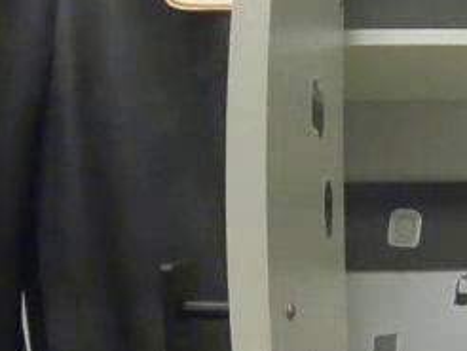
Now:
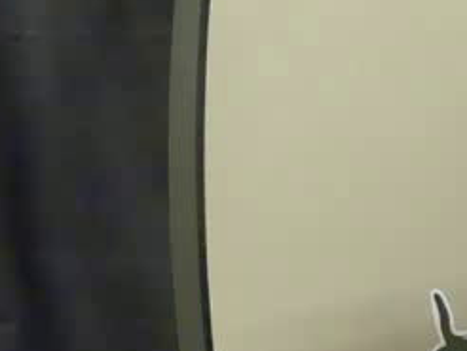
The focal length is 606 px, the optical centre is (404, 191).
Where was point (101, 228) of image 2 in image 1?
[187, 289]
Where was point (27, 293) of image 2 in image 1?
[119, 343]
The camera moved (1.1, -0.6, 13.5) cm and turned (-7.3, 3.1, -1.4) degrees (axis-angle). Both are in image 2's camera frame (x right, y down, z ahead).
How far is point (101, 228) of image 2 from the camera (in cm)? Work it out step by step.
Match in image 1: (187, 289)
Lens distortion: too large to triangulate
Depth by eye ≈ 65.1 cm
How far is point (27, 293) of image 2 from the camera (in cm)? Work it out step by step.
Match in image 1: (119, 343)
Lens distortion: too large to triangulate
Depth by eye ≈ 61.8 cm
